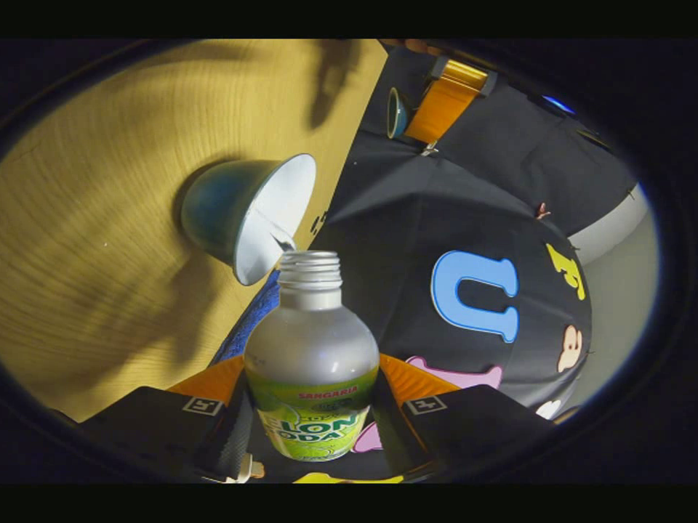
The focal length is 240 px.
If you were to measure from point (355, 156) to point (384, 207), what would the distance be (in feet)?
0.69

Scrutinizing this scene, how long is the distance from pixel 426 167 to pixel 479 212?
0.21 metres

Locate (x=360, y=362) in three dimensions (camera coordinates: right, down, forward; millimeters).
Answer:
(6, 50, 94)

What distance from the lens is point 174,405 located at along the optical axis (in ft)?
0.18

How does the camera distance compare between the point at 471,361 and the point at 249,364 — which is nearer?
the point at 249,364

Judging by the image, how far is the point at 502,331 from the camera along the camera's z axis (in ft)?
1.63

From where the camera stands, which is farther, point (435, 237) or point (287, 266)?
point (435, 237)

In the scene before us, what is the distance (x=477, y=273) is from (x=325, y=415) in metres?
0.59

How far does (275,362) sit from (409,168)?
0.66 meters

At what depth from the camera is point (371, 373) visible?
0.325 ft

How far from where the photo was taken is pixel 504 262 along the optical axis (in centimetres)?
55.9

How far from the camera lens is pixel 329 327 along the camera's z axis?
0.10m

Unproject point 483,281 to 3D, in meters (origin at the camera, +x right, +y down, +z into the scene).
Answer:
(0.367, 0.057, 0.554)

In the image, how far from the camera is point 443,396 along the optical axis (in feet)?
0.27

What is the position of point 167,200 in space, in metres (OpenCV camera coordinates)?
(-0.097, -0.039, 0.094)

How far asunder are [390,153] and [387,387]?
68.8 cm

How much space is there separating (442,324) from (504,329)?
0.643ft

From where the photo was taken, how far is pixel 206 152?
0.10m

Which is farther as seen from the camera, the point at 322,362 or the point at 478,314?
the point at 478,314

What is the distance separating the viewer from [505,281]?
1.783 feet

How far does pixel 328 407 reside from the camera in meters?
0.09
